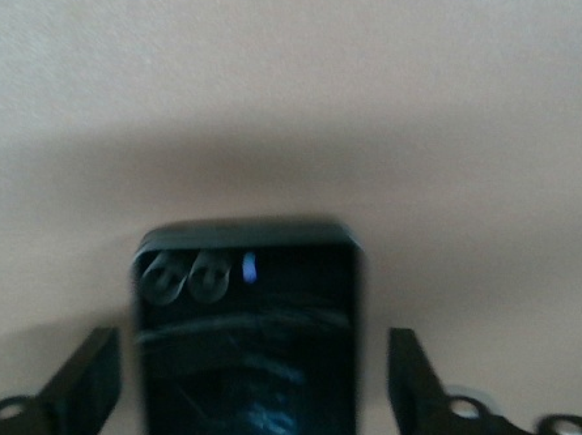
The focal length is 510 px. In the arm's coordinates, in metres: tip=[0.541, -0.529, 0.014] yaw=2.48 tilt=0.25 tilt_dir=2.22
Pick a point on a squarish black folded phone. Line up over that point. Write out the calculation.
Squarish black folded phone: pixel (247, 357)
Where the gripper would land: (253, 344)
Offset right in the picture ≈ -0.002 m
Offset up in the picture ≈ 0.000 m
Picture right, in the arm's axes = (cos(yaw), sin(yaw)) = (cos(2.48), sin(2.48)) = (-0.789, 0.614)
Picture up, in the arm's axes = (-sin(yaw), cos(yaw)) = (-0.614, -0.789)
Move = offset right × picture right + offset up × picture up = -0.002 × (-0.789, 0.614) + 0.000 × (-0.614, -0.789) = (0.002, -0.001) m
Goal = tip + move = (0.541, -0.529) + (0.002, -0.001) = (0.543, -0.530) m
Distance to move = √(0.002² + (-0.001)²) = 0.002 m
Lined up to begin with (within 0.02 m)? 0.002 < 0.02, so yes
